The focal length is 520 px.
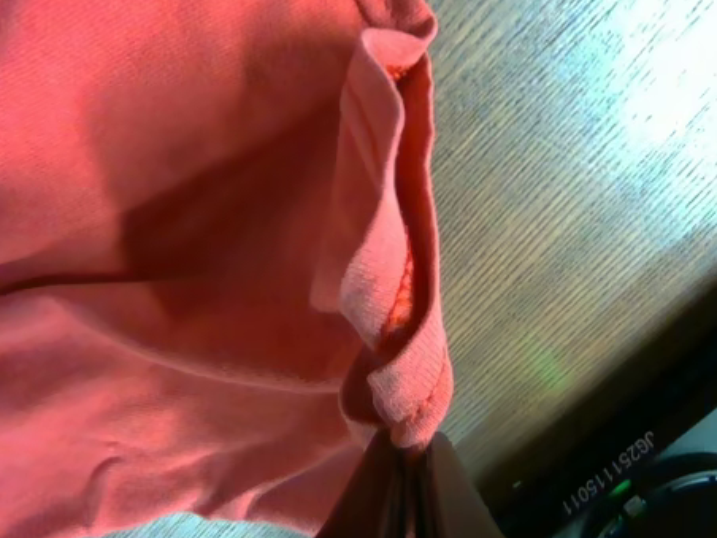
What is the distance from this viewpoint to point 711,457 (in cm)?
16.6

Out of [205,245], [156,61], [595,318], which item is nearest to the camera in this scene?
[156,61]

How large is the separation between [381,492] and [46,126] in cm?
11.7

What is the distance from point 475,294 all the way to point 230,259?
0.08 m

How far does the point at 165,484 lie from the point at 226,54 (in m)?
0.14

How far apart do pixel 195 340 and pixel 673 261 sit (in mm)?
156

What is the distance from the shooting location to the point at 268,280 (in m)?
0.15

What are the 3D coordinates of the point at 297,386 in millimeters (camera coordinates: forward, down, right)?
(153, 34, -17)

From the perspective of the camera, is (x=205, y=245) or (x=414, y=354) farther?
(x=205, y=245)

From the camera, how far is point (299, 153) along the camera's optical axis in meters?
0.14

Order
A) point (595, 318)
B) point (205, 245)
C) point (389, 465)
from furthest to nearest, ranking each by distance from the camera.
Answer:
point (595, 318) > point (205, 245) > point (389, 465)

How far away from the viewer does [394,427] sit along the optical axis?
9.0 centimetres

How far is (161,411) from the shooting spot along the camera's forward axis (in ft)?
0.55

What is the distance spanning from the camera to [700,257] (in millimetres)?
166

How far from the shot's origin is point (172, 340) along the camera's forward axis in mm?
151

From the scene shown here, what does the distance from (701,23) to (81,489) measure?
24.1 centimetres

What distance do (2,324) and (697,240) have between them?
213 mm

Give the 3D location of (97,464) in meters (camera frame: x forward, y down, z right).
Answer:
(0.180, 0.065, -0.086)

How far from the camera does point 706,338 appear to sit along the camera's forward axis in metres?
0.18

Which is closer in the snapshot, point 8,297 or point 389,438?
point 389,438

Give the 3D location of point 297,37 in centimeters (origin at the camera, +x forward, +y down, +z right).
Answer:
(12.3, -5.5, -1.4)

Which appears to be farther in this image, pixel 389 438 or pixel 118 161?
pixel 118 161

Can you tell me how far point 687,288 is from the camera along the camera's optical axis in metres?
0.17
